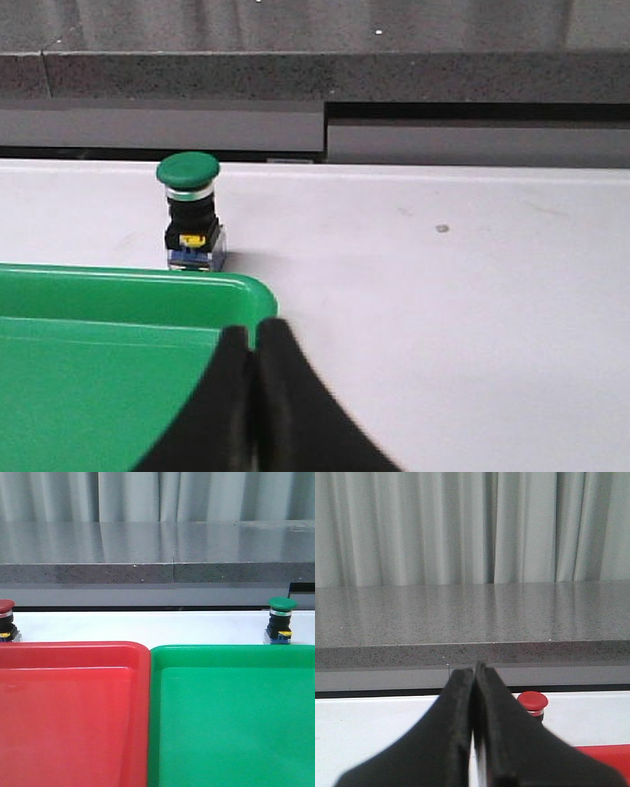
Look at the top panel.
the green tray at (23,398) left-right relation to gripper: left
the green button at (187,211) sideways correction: left by 4.1 cm
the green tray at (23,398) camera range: 34.1 cm
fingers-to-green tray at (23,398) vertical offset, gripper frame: down by 14.8 cm
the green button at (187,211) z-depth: 39.4 cm
